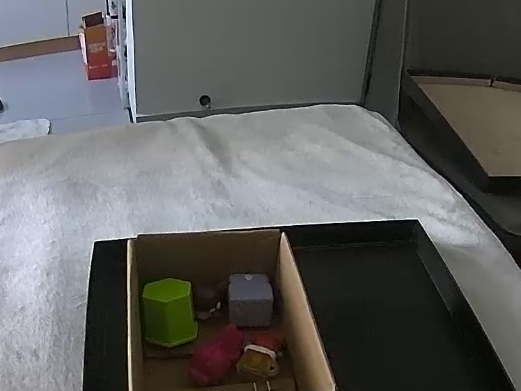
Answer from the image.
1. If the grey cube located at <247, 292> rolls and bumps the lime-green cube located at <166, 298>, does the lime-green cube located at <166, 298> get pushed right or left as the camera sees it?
Left
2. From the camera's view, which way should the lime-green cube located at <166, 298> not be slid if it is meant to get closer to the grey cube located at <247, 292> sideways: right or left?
Left
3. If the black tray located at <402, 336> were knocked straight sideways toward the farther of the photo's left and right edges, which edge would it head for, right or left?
Left
